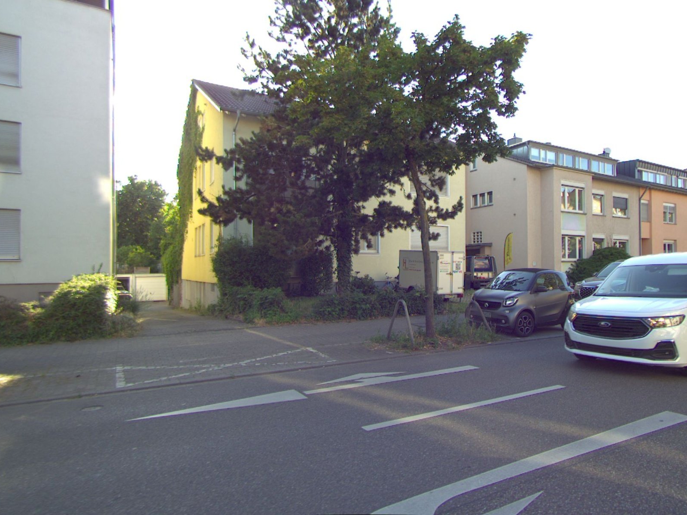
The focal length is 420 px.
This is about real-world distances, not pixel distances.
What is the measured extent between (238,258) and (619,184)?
30.3m

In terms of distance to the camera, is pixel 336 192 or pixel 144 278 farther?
pixel 144 278

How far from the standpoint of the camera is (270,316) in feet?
37.1

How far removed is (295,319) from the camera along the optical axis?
11.4 metres

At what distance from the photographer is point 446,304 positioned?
14.8m

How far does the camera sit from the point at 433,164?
1013cm

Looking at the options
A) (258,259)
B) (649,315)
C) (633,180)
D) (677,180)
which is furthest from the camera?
(677,180)

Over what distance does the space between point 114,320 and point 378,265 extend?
1355 cm

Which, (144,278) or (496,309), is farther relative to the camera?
(144,278)

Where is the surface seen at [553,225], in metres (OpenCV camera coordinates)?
(13.33, -1.98, 26.16)

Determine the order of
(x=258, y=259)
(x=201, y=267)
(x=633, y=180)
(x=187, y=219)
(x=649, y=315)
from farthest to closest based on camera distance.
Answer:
(x=633, y=180)
(x=187, y=219)
(x=201, y=267)
(x=258, y=259)
(x=649, y=315)

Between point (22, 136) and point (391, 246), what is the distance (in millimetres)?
15282

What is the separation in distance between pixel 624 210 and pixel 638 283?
29.0 meters

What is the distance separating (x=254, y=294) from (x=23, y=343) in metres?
5.34

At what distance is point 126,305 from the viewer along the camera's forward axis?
38.2 ft

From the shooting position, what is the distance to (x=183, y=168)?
2614 cm

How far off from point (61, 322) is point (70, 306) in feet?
1.24

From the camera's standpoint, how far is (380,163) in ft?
35.2

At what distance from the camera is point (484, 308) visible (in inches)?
399

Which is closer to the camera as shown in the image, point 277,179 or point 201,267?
point 277,179

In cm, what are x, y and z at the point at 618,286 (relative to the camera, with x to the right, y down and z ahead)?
(463, 47, 685)

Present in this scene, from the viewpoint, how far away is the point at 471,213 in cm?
3059

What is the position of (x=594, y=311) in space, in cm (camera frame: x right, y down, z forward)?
(404, 84, 656)
